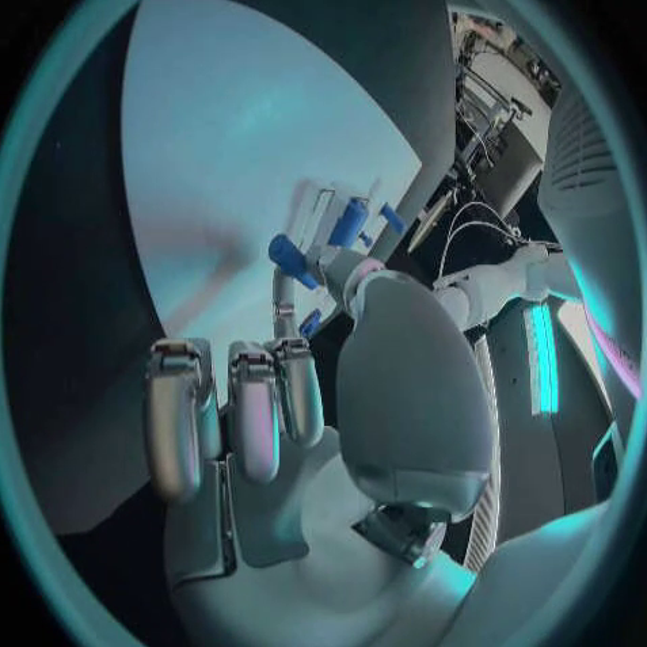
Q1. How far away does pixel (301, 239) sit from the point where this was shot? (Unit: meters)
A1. about 0.145 m

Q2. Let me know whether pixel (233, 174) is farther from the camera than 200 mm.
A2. no

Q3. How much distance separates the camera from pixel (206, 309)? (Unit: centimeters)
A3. about 12.3 cm

